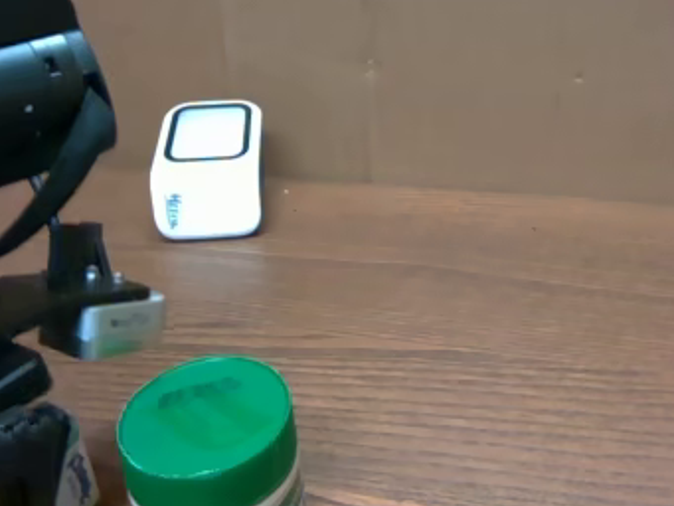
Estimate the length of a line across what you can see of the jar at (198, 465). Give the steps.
True size ≈ 6.3 cm
Edge pixels: (123, 472), (299, 457)
Size in the image = √((299 - 123)² + (472 - 457)²) = 177 px
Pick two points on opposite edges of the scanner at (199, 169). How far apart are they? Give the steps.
True size ≈ 9.2 cm
Edge pixels: (151, 169), (261, 169)
Size in the image = 261 - 151 = 110 px
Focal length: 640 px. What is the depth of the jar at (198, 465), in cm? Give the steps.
Distance = focal length · true size / size in the image = 640 · 6.3 / 177 = 22.8 cm
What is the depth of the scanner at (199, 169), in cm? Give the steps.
Distance = focal length · true size / size in the image = 640 · 9.2 / 110 = 53.5 cm
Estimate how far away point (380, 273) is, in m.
0.49
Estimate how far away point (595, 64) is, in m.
0.56
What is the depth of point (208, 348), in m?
0.41
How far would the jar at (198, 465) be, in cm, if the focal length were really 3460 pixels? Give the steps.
Distance = focal length · true size / size in the image = 3460 · 6.3 / 177 = 123.2 cm
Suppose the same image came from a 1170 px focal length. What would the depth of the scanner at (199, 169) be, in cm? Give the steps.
Distance = focal length · true size / size in the image = 1170 · 9.2 / 110 = 97.9 cm
